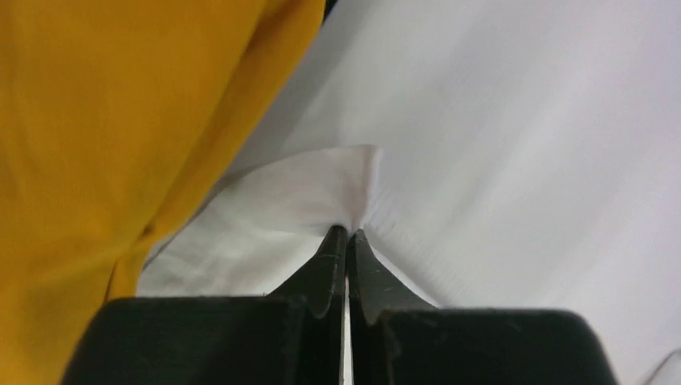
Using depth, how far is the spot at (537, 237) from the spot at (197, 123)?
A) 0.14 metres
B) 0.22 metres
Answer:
B
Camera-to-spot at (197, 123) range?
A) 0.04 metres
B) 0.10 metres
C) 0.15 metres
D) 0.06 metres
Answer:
B
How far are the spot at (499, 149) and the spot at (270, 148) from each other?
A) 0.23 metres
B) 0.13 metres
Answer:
B
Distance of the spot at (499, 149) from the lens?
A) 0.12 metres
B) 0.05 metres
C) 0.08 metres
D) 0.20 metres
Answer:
D
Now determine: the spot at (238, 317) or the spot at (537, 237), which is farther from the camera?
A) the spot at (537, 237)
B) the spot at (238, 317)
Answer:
A
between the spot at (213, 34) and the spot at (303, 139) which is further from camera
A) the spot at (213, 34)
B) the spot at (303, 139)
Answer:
B
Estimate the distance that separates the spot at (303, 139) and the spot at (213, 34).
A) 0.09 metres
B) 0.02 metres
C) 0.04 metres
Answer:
A
